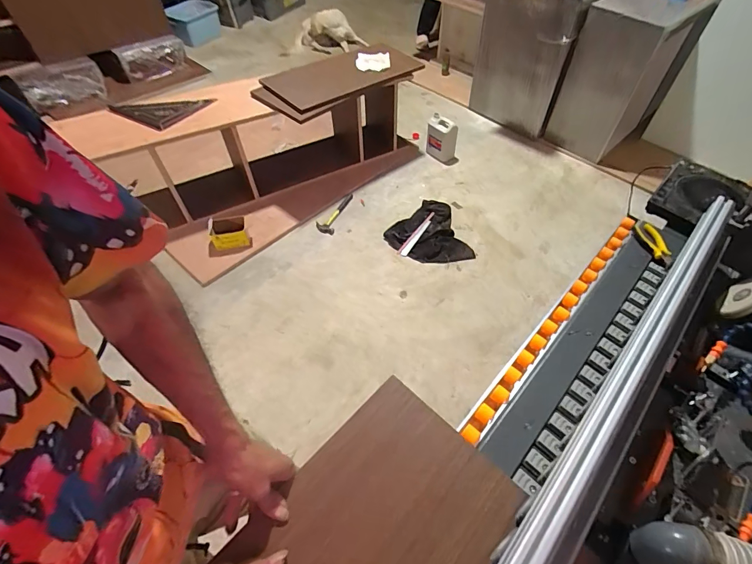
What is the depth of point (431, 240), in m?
1.85
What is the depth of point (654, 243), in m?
0.88
